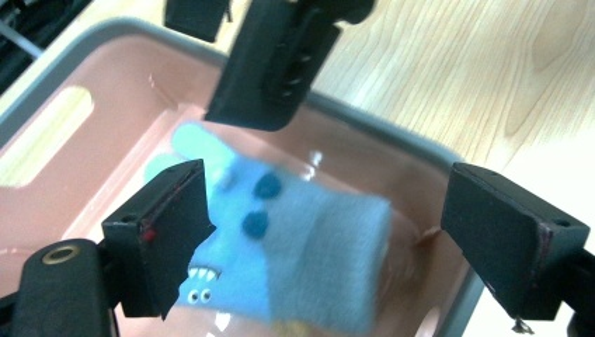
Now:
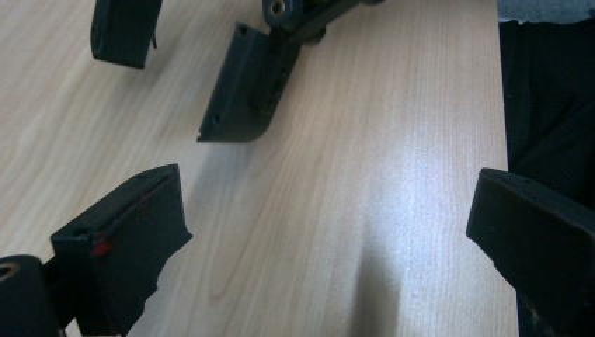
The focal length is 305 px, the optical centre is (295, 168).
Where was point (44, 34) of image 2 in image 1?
out of view
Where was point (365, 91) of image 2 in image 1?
out of view
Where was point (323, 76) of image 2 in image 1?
out of view
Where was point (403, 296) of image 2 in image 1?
out of view
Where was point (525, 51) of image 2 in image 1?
out of view
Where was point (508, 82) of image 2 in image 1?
out of view
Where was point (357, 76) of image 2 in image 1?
out of view
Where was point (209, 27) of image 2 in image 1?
out of view
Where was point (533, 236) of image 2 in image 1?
on the gripper
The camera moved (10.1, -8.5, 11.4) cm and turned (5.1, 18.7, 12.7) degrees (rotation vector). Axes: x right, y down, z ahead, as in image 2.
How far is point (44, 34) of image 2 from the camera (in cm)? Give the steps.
In image 1: out of view, so can't triangulate
Depth by eye ≈ 19.8 cm
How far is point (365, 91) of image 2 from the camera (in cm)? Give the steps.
In image 1: out of view, so can't triangulate
Depth by eye ≈ 17.6 cm
